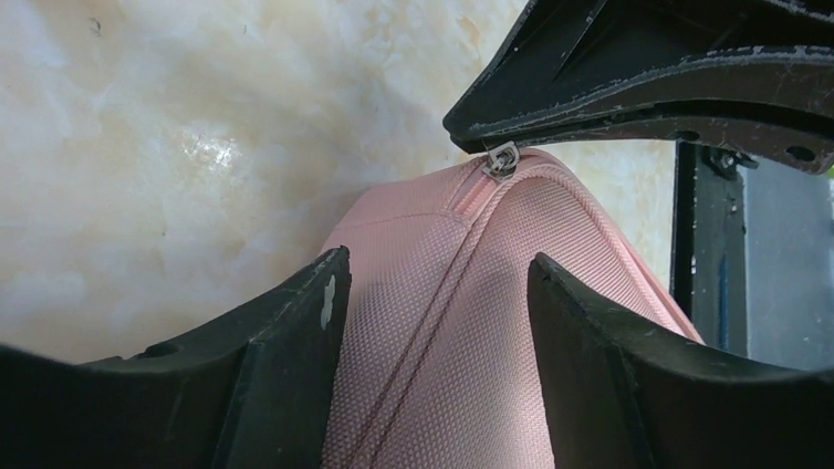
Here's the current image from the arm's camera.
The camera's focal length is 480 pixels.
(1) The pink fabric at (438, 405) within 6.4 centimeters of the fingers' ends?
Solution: yes
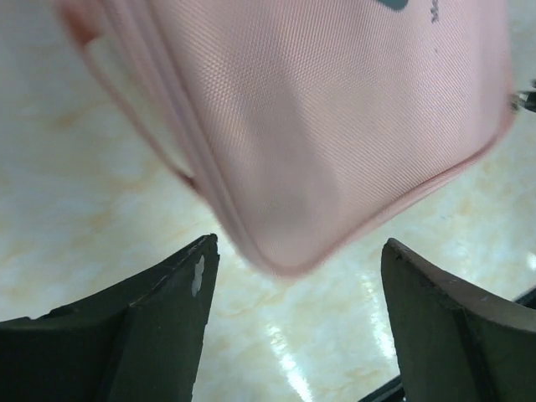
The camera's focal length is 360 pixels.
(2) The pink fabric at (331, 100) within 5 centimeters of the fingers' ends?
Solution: no
